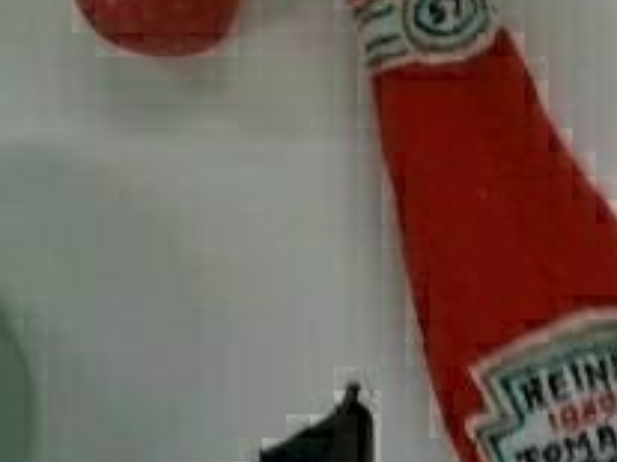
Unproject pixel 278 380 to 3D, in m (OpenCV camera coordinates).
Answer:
(-0.009, 0.044, 0.275)

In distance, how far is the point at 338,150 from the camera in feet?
0.94

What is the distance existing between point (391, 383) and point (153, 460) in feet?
0.24

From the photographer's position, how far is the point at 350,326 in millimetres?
277

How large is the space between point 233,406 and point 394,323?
54mm

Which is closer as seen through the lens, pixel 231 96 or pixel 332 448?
pixel 332 448

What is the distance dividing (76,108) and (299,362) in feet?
0.34

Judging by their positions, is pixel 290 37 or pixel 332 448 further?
pixel 290 37

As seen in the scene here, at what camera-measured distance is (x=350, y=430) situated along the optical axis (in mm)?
140

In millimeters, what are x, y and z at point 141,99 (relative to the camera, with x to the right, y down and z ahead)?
(-51, -41, 295)

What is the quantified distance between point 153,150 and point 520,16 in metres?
0.12

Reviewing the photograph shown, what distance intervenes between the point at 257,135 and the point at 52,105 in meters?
0.06

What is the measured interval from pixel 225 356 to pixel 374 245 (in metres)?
0.06

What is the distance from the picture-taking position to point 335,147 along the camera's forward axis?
0.29 metres

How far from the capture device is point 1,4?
0.30 meters

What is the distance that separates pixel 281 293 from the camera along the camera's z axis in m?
0.28

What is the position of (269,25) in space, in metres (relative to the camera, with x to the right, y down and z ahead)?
(-0.012, -0.065, 0.295)

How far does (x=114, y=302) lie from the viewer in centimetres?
28.4

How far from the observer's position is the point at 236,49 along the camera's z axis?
0.29 metres

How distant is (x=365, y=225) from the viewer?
283mm
